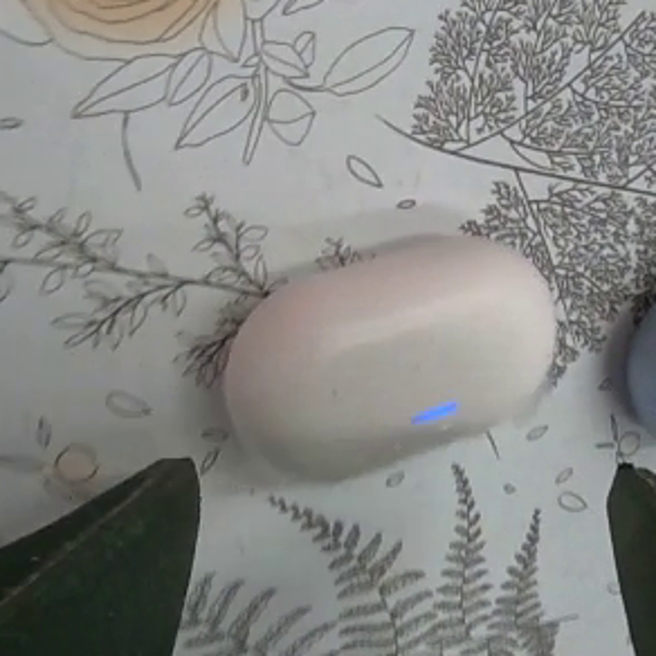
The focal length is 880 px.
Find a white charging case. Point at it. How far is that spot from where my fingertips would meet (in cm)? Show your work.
Where the fingertips would meet: pixel (403, 485), depth: about 14.9 cm
White charging case: pixel (387, 358), depth: about 15.7 cm
Forward = object depth - fingertip depth = 15.7 - 14.9 = 0.8 cm
Right of the fingertips: about -0.3 cm
Down from the fingertips: about -2.2 cm
Distance = sqrt(forward^2 + right^2 + down^2) = sqrt(0.8^2 + (-0.3)^2 + (-2.2)^2) = 2.4 cm
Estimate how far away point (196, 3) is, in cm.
14.8
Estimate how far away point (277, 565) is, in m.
0.19
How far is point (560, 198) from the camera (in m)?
0.19
